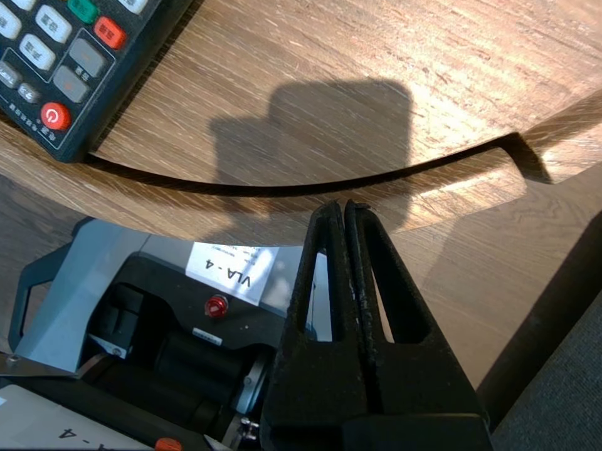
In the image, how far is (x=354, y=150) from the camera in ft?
0.430

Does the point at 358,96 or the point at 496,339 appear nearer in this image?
the point at 358,96

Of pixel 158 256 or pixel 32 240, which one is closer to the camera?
pixel 158 256

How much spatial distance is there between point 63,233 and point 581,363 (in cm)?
92.1

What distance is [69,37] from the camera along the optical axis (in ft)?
0.388

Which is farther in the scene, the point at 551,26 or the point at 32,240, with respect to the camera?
the point at 32,240

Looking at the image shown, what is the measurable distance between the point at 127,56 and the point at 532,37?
0.116m

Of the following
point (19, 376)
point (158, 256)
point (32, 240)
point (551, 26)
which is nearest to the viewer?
point (551, 26)

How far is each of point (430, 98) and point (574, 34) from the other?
0.041 meters

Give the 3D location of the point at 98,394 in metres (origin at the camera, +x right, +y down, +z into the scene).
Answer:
(-0.173, 0.145, 0.340)

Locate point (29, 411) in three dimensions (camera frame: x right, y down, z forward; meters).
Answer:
(-0.199, 0.136, 0.291)

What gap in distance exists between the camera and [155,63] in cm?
13.0

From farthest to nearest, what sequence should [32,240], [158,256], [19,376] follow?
[32,240], [158,256], [19,376]

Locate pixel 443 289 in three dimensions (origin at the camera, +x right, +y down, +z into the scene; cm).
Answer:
(24.9, 11.2, 70.6)

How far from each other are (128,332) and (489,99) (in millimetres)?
537

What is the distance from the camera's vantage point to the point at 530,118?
0.397 ft

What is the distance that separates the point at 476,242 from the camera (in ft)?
2.228

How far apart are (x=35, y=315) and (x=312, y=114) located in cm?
60.6

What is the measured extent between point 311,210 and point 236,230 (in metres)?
0.029

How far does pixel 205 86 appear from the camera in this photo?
0.129 m

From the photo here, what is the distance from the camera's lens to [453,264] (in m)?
0.693

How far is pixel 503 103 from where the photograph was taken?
0.121 meters

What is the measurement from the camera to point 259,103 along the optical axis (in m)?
0.129
